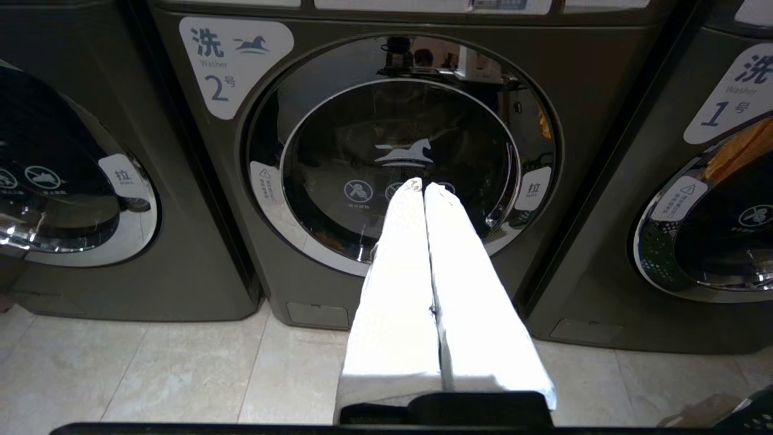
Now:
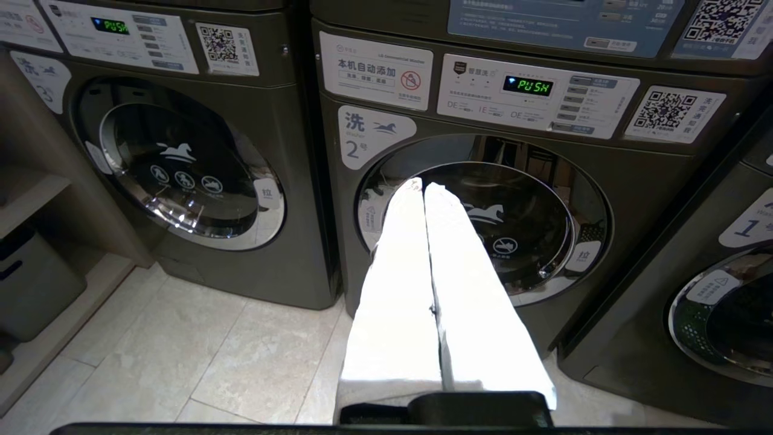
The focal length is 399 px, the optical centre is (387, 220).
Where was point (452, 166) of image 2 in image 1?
[353, 93]
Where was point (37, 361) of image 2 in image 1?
out of view
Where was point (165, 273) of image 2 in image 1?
[30, 313]
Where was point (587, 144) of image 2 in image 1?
[522, 26]
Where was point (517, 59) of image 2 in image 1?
out of view
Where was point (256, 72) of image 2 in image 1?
out of view
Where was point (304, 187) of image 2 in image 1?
[172, 160]
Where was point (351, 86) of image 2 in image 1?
out of view
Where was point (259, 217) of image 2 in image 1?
[124, 214]
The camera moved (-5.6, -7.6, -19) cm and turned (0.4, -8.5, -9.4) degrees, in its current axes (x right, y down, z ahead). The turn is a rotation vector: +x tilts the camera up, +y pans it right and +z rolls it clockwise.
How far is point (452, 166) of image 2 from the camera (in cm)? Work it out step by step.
In image 1: (353, 93)
Lens distortion: small
With the camera's turn undone = (353, 93) rotated by (-0.4, 8.5, 9.4) degrees = (433, 97)
Shift in y = 97 - 166 = -69 px
Pixels from centre = 97 - 220 = -123 px
Depth = (focal length · move down - pixels from centre · move ahead) / shift = (399 · (-7.6) - (-123) · (-19)) / (-69) = (-3032.4 - 2337) / (-69) = -5369.4 / (-69) = 77.8 cm
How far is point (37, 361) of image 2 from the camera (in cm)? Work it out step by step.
In image 1: out of view, so can't triangulate
Estimated depth ≈ 121.5 cm
